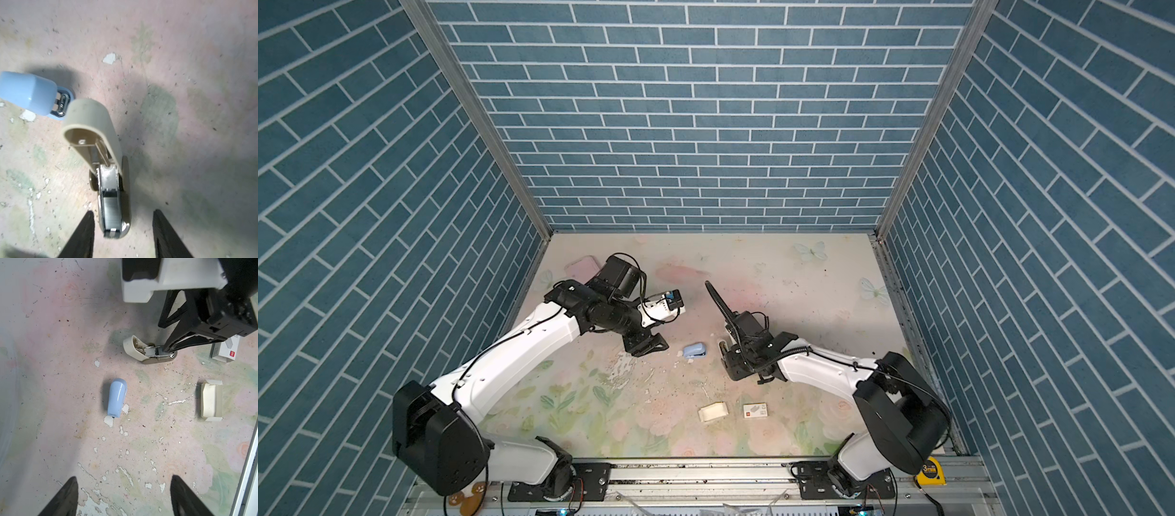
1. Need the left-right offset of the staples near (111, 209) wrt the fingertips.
Left 0.7 cm.
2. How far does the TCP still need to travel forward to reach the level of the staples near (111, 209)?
1.3 cm.
